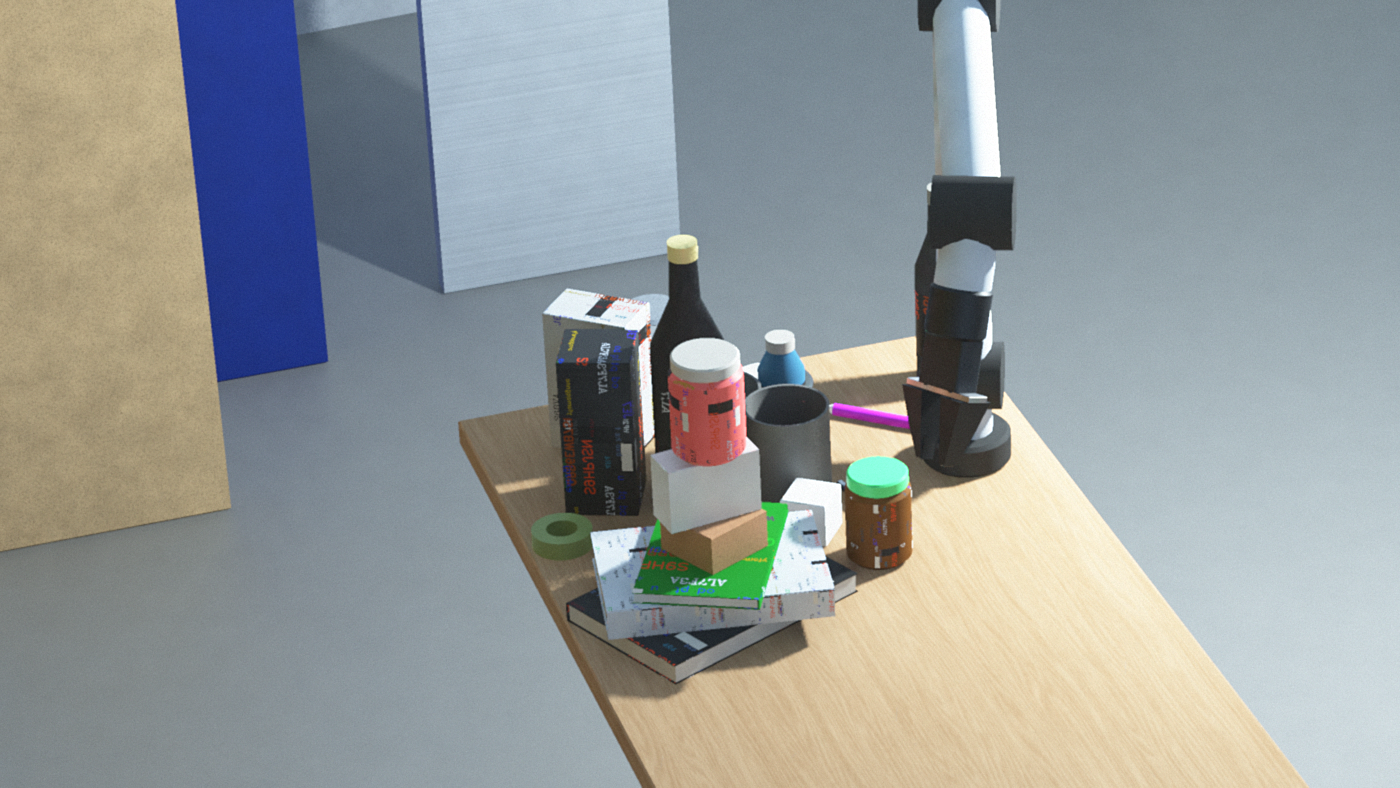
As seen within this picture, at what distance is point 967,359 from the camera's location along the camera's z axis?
4.095 m

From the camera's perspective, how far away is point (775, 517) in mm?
4321

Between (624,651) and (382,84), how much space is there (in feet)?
9.002

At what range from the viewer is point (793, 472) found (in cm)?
442.1

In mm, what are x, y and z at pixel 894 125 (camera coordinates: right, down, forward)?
(294, -406, 6637)

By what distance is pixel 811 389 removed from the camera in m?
4.460

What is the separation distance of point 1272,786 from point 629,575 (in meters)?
0.673

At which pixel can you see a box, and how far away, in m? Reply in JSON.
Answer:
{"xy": [601, 421], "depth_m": 4.411}

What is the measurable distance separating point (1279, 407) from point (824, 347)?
2.091ft

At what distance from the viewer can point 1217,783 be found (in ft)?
13.118

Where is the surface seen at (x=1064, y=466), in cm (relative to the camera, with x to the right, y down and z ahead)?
(47.5, 9.5, 571.9)

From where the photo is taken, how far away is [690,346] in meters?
4.186

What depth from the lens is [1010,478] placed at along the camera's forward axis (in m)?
4.495

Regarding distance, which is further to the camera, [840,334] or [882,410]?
[840,334]

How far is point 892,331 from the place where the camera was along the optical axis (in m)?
6.064

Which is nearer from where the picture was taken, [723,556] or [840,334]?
[723,556]

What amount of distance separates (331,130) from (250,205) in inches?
32.12
